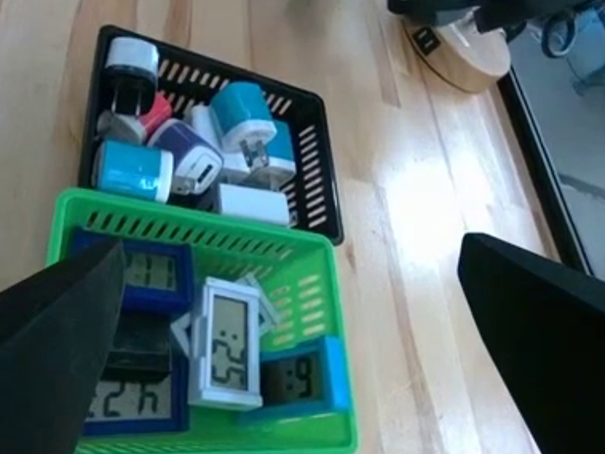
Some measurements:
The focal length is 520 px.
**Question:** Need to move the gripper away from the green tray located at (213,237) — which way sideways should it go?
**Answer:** right

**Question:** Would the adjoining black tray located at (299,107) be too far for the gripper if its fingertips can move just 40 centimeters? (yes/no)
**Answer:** no

